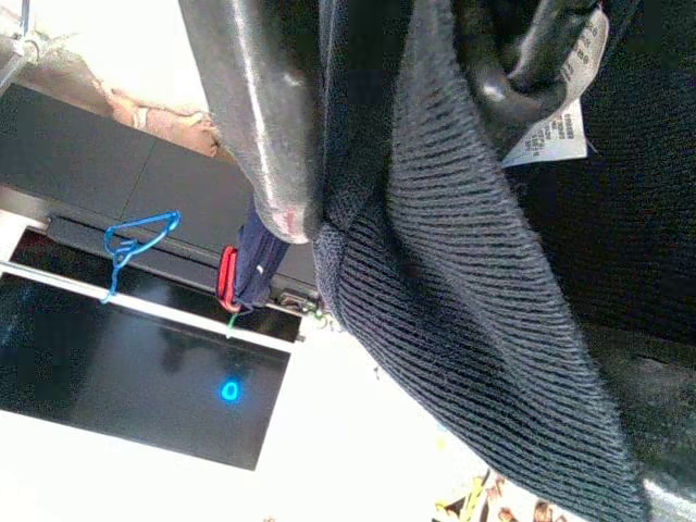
Query: I'd like to know the distance between the spot at (x=65, y=35) and the spot at (x=273, y=250). In m, please. Just the number.
Result: 0.721
Query: distance from the spot at (x=60, y=40) to the spot at (x=238, y=298)? In m, please. Just the number.
Result: 0.751
Query: If I'm looking through this camera, how far away is the spot at (x=60, y=40)? In m, please. Just the number.
Result: 1.020
Query: What's the camera's distance to the spot at (x=273, y=250)? In m, please. Just the number.
Result: 0.893
Query: What's the distance from my viewpoint to the spot at (x=65, y=35)? In m, please. Just the number.
Result: 1.010
Query: Give me the range from the camera to the spot at (x=238, y=298). In m, please. Just the number.
Result: 0.914
